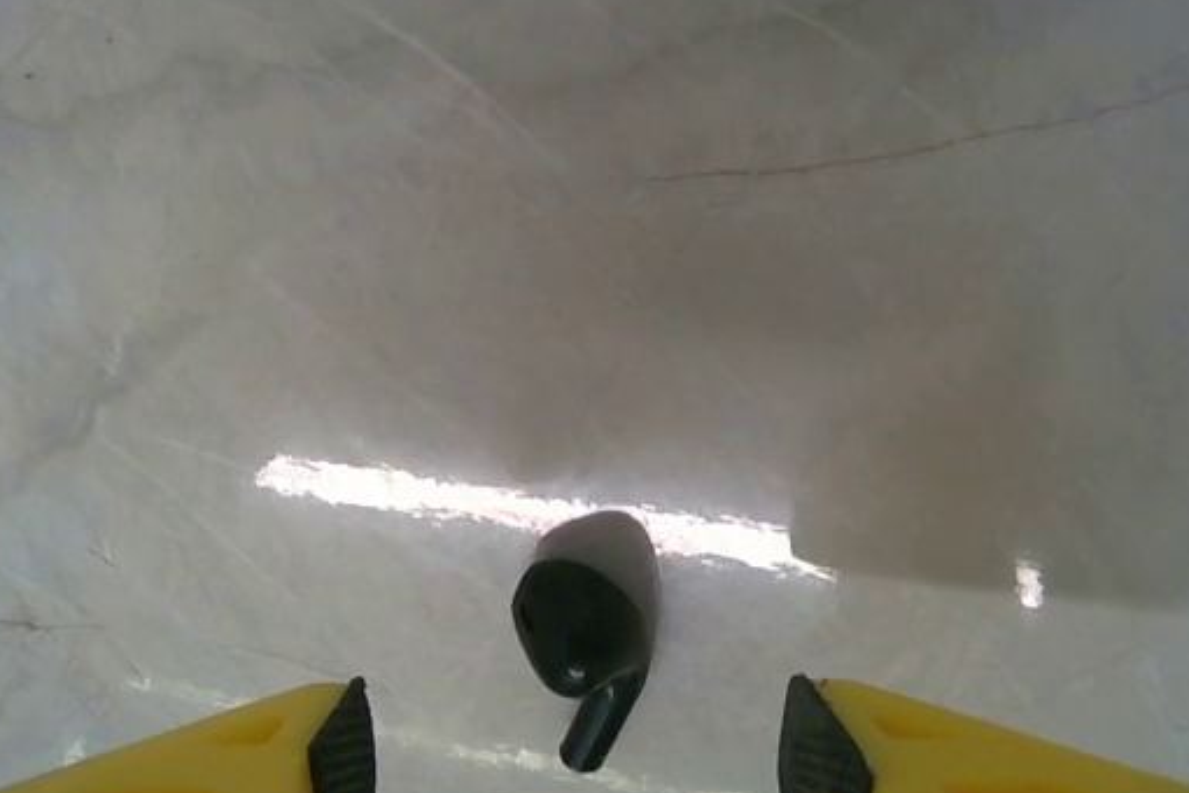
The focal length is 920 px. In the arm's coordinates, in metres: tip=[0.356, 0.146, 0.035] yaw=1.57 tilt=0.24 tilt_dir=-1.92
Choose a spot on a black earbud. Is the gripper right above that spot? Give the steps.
Black earbud: pixel (586, 626)
Going straight down, the gripper lands at: (602, 640)
Gap right in the image: about -0.002 m
Gap up in the image: about 0.001 m
Image right, in the arm's axes = (cos(yaw), sin(yaw)) = (cos(1.57), sin(1.57)) = (0.001, 1.000)
Image up, in the arm's axes = (-sin(yaw), cos(yaw)) = (-1.000, 0.001)
Move = gap right * image right + gap up * image up = -0.002 * (0.001, 1.000) + 0.001 * (-1.000, 0.001) = (-0.001, -0.002) m
New position = tip + move = (0.356, 0.146) + (-0.001, -0.002) = (0.355, 0.144) m
Distance to move = sqrt((-0.001)^2 + (-0.002)^2) = 0.002 m
Lined up (within 0.02 m)? 0.002 < 0.02, so yes
